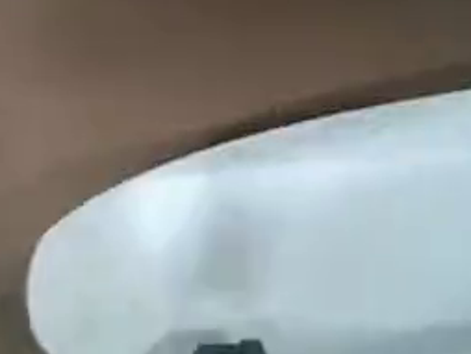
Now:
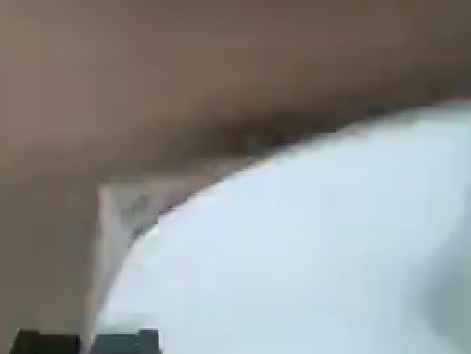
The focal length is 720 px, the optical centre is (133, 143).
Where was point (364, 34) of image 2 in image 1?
out of view
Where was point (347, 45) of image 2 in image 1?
out of view
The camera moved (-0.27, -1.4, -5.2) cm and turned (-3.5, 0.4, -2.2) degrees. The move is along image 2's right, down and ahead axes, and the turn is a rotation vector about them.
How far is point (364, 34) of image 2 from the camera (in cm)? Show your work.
In image 1: out of view, so can't triangulate
Depth ≈ 18.3 cm
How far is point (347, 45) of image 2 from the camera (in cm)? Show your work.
In image 1: out of view, so can't triangulate
Depth ≈ 18.5 cm
